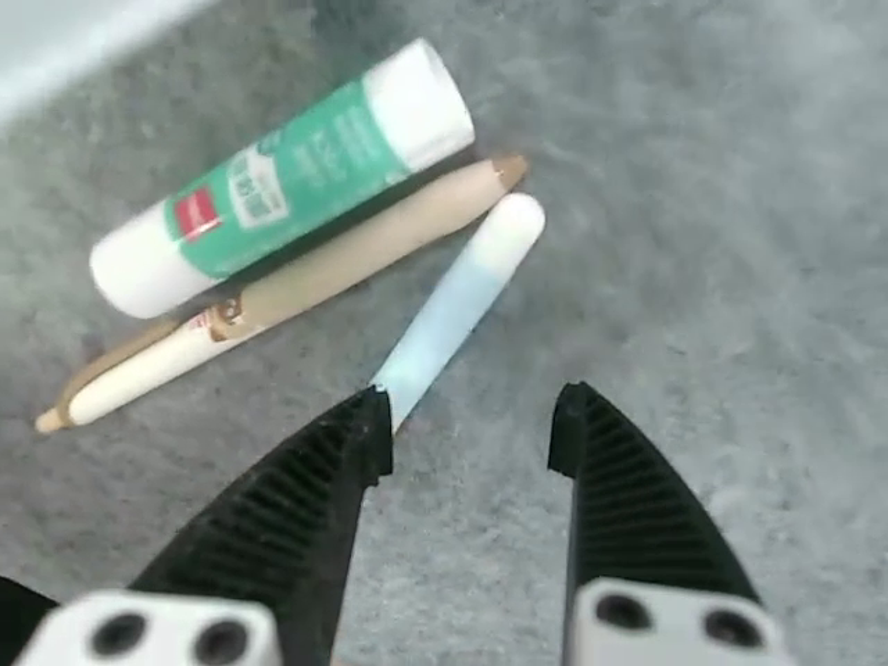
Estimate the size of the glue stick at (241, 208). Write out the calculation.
True size ≈ 8.0 cm
Edge pixels: (100, 290), (456, 84)
Size in the image = √((456 − 100)² + (290 − 84)²) = 411 px
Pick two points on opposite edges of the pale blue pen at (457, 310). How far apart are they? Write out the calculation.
True size ≈ 1.2 cm
Edge pixels: (432, 292), (476, 324)
Size in the image = √((476 − 432)² + (324 − 292)²) = 54 px
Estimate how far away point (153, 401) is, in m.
0.167
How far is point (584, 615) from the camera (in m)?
0.074
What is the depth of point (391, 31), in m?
0.114
